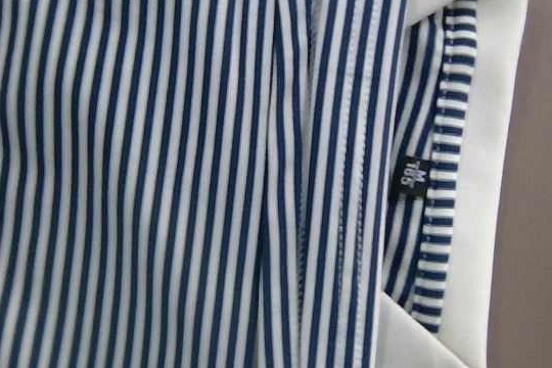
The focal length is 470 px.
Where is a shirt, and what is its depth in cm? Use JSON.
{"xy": [201, 113], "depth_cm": 16.4}
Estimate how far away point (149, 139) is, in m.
0.163
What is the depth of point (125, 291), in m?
0.163
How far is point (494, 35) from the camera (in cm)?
17.6
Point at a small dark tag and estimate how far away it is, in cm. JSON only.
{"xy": [410, 175], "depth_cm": 17.5}
